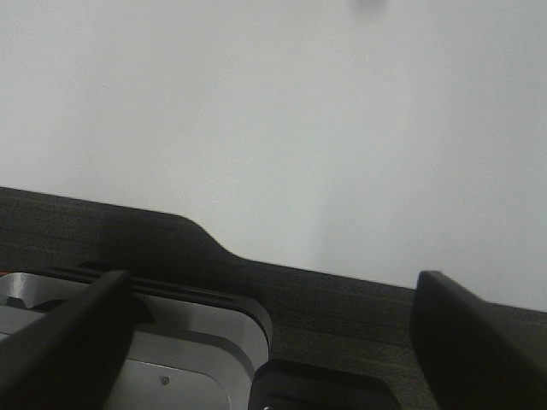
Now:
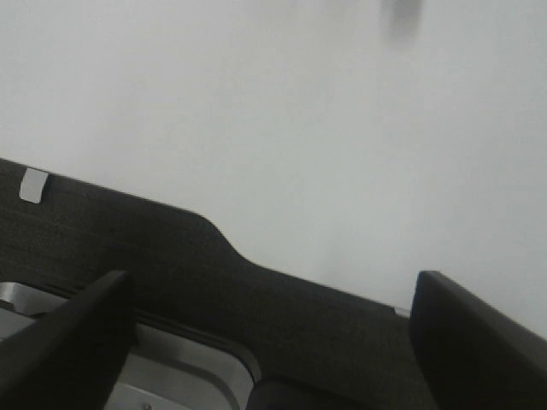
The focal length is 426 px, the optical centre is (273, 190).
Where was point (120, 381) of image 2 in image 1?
[136, 360]
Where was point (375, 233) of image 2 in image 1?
[358, 216]
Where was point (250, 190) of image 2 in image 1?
[230, 187]
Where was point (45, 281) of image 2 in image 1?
[51, 257]
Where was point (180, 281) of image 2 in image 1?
[182, 242]
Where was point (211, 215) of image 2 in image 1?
[195, 216]
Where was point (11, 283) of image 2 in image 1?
[17, 273]
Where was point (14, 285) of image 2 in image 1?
[21, 276]
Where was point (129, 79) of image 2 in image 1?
[88, 83]
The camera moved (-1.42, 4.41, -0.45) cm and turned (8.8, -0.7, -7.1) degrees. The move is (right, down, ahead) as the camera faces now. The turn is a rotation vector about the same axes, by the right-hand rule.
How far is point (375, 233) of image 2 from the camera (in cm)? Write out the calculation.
Same point in image 1: (358, 216)
Lens distortion: small
Without the rotation = (358, 216) rotated by (-8.8, 0.7, 7.1) degrees = (357, 294)
Disparity in y = 294 − 233 = 61 px
Pixels from centre = 294 − 190 = 104 px
Depth = (focal length × move down − pixels from centre × move ahead) ÷ disparity = (426 × 4.41 − 104 × (-0.45)) ÷ 61 = (1878.66 − (-46.8)) ÷ 61 = 1925.46 ÷ 61 = 31.6 cm
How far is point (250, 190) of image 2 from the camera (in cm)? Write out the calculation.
Same point in image 1: (230, 187)
Lens distortion: small
Without the rotation = (230, 187) rotated by (-8.8, 0.7, 7.1) degrees = (231, 248)
Disparity in y = 248 − 190 = 58 px
Pixels from centre = 248 − 190 = 58 px
Depth = (focal length × move down − pixels from centre × move ahead) ÷ disparity = (426 × 4.41 − 58 × (-0.45)) ÷ 58 = (1878.66 − (-26.1)) ÷ 58 = 1904.76 ÷ 58 = 32.8 cm
